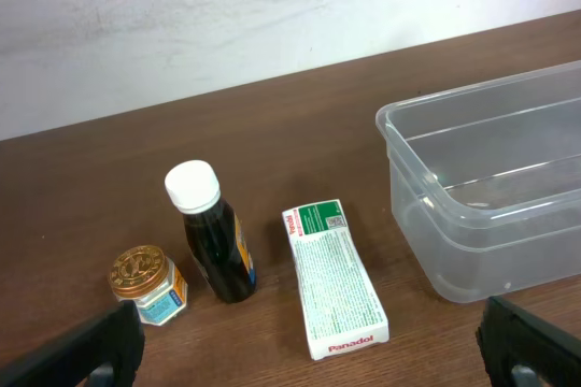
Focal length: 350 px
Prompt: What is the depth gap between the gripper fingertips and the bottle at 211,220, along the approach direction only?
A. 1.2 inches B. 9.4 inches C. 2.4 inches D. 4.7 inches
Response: D

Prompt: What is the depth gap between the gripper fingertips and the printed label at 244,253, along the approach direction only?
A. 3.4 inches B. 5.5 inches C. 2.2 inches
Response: B

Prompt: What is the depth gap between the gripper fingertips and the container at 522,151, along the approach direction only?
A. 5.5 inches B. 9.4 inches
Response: B

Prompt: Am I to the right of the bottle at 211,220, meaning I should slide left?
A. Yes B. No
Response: A

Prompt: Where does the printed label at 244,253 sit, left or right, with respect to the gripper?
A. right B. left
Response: B

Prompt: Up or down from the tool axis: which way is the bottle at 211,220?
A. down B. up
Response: A

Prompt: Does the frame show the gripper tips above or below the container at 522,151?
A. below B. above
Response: A

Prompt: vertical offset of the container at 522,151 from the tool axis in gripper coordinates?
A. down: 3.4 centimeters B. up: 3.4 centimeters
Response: A

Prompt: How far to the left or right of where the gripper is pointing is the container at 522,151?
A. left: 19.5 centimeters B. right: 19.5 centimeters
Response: B

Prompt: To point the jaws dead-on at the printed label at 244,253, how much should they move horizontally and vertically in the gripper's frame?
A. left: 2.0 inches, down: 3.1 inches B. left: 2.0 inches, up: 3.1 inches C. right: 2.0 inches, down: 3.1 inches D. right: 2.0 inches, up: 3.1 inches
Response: A

